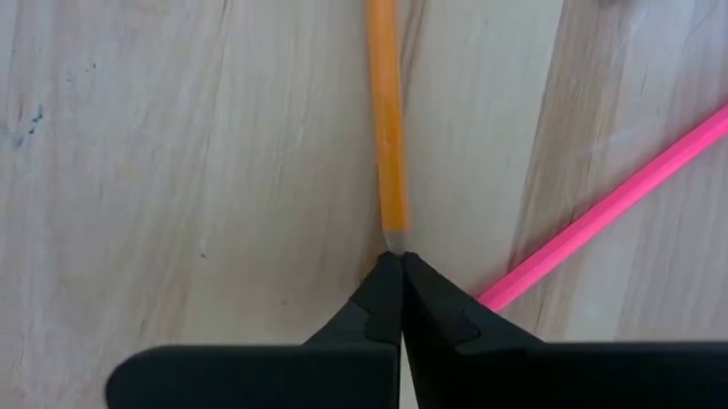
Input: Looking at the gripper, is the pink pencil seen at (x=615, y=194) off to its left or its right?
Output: right
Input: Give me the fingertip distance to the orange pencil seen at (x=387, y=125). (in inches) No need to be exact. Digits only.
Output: 2
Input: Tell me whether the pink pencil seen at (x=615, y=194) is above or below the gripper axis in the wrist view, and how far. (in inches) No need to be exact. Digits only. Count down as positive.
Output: -1
